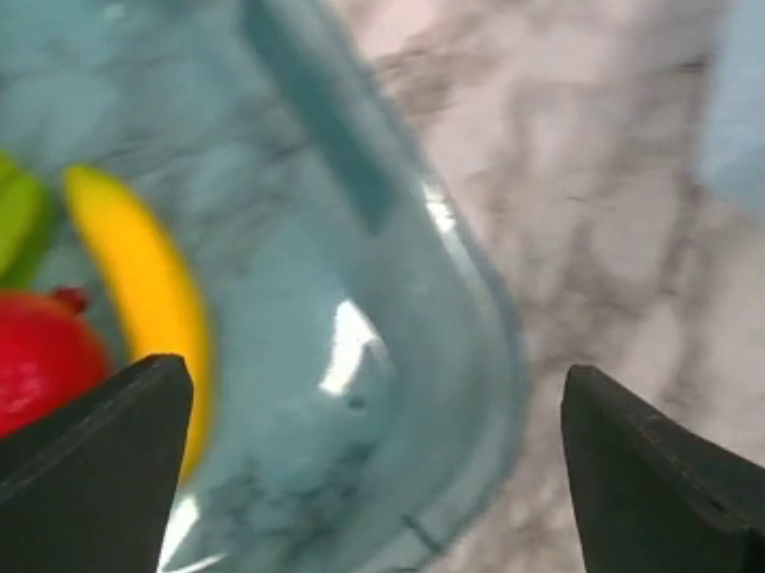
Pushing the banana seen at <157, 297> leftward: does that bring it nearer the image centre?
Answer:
no
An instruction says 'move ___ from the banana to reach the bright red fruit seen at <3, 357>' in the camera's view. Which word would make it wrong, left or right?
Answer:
right
